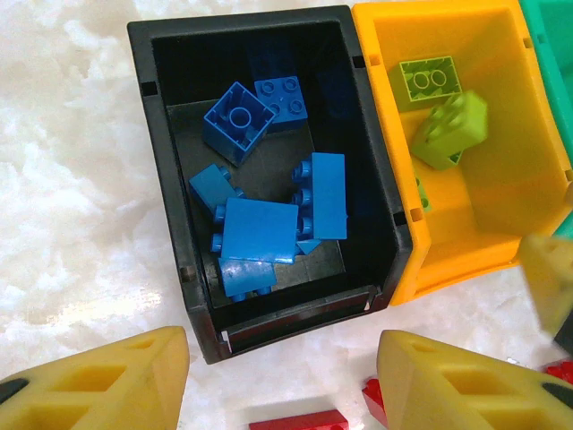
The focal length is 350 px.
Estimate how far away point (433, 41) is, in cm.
24.0
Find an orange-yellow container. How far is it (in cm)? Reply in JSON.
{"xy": [504, 193], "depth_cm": 25.6}
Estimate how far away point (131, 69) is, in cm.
24.3
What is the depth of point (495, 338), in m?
0.283
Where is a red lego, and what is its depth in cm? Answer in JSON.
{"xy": [372, 393], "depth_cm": 23.9}
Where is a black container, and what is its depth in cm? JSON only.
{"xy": [190, 58], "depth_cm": 19.4}
